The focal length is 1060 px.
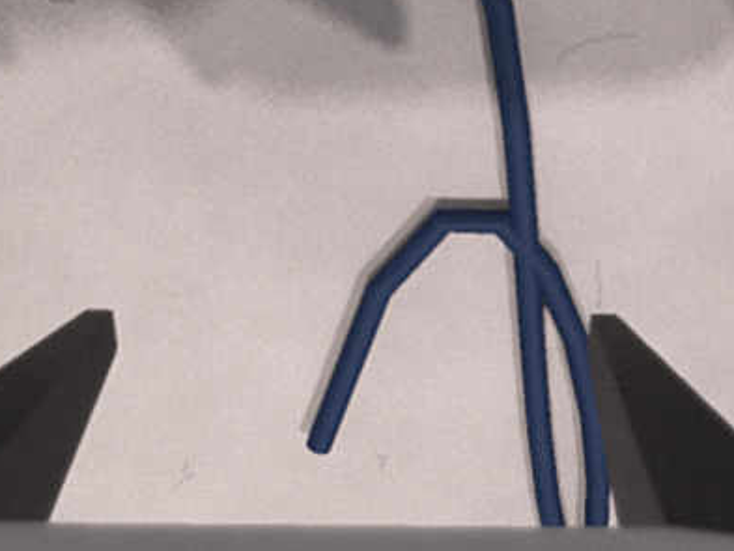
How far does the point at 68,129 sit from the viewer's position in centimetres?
16.3

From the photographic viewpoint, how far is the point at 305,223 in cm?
17.0

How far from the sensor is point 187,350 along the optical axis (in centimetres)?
18.1

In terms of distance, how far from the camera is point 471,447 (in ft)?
0.627

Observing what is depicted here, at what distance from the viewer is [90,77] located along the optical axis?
0.521ft

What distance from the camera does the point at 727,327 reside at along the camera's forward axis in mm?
180

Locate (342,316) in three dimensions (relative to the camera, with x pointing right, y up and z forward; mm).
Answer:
(-4, -7, 178)

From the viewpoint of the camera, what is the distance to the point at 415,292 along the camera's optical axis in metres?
0.176

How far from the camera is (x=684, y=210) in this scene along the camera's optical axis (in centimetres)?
17.0

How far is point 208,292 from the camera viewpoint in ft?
0.577
